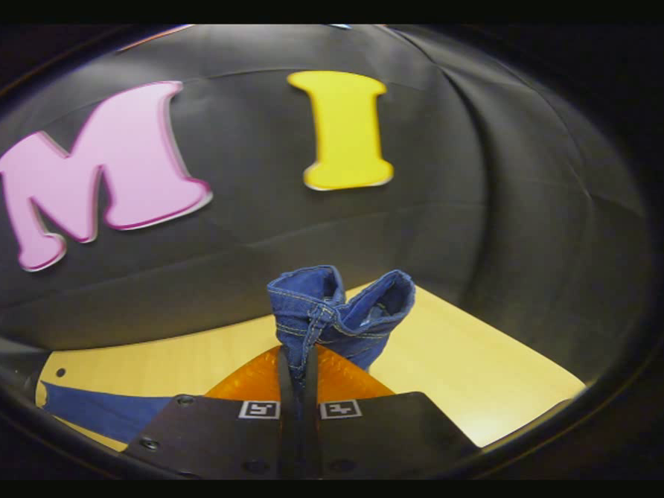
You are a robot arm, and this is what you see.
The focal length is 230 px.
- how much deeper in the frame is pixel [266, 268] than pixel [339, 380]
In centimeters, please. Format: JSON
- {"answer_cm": 33.0}
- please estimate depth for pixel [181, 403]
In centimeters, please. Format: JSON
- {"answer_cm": 4.8}
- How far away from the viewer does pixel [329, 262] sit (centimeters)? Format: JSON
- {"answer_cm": 49.8}
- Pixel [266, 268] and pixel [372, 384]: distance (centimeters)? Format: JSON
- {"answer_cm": 36.7}
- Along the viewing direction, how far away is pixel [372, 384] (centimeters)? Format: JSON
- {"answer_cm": 8.7}
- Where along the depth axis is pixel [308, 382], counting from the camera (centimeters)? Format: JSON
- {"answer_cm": 8.8}
